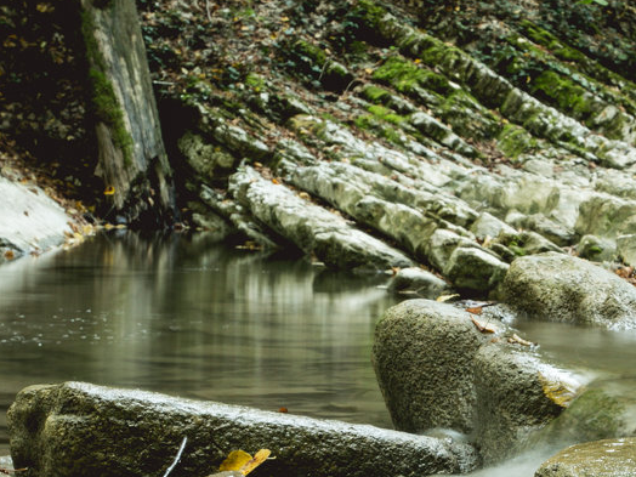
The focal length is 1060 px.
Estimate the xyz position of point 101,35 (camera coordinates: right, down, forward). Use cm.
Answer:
(-319, -301, 1691)

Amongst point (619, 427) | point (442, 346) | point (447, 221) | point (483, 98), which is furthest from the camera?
point (483, 98)

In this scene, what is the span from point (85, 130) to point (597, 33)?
10.0 m

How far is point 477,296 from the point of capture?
388 inches

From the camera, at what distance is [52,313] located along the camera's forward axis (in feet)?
31.5

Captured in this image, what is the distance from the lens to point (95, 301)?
10.3 m

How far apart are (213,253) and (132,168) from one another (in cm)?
272

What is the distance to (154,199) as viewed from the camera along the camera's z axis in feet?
56.9

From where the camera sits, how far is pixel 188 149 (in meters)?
18.2

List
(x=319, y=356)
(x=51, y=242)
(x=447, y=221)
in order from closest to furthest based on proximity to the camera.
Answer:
(x=319, y=356) → (x=447, y=221) → (x=51, y=242)

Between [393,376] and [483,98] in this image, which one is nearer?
[393,376]

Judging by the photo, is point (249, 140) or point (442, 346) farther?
point (249, 140)

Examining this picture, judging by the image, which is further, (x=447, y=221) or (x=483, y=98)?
(x=483, y=98)

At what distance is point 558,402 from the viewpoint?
4979 mm

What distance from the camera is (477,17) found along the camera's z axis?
20.6 m

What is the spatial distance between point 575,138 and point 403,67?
3.59m

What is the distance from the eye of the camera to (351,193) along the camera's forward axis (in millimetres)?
14516

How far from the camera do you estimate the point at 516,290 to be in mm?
8494

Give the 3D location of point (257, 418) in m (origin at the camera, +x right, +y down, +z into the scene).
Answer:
(-0.28, 0.84, 4.97)

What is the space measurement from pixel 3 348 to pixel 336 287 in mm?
4750

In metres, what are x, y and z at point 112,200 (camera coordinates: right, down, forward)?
(-3.16, -0.56, 17.27)

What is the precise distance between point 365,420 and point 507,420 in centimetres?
114

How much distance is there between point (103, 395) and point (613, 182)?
1023 cm
